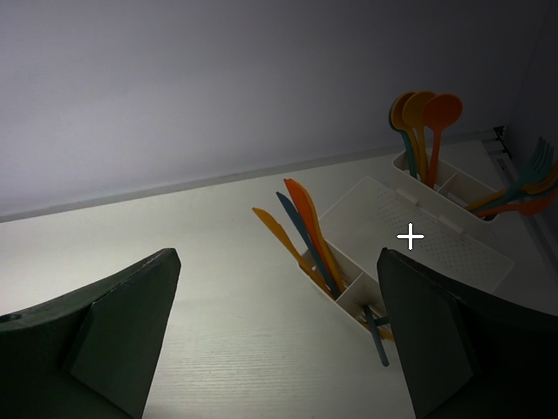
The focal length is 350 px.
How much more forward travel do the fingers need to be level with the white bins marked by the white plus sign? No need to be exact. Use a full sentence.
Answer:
Looking down the gripper's axis, the fingertips are behind the white bins marked by the white plus sign by 8 in.
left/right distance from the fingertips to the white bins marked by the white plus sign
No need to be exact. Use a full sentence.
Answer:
The off-center distance of the white bins marked by the white plus sign from the gripper centerline is 7 in right.
